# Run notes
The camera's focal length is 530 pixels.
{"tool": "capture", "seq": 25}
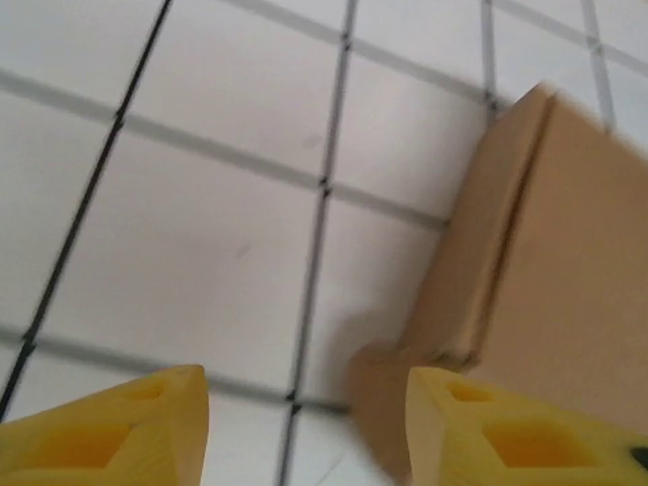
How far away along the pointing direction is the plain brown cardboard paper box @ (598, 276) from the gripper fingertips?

11.7 centimeters.

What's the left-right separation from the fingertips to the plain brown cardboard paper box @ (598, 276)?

Right by 12.4 centimeters.

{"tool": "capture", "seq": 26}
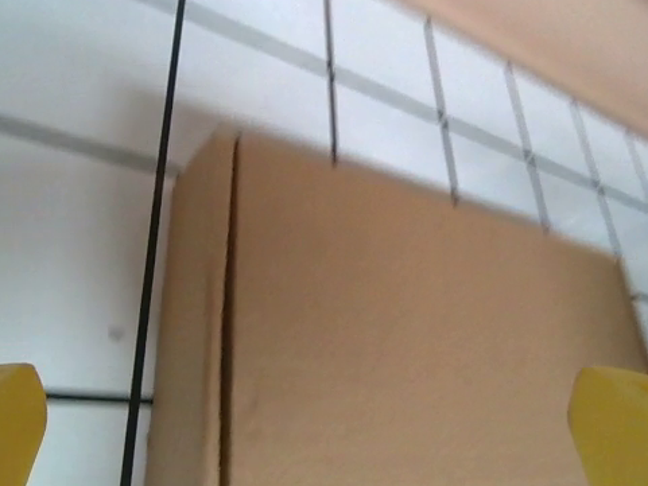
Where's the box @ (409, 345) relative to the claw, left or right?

Right.

